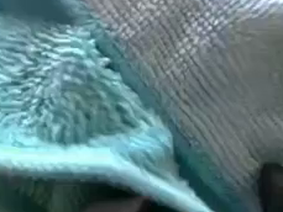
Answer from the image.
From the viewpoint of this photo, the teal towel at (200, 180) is 4 in away.
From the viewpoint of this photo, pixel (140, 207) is 3 in away.
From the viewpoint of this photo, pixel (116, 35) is 4 in away.
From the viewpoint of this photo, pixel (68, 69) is 4 in away.
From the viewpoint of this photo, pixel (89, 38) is 4 in away.
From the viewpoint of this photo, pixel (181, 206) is 3 in away.
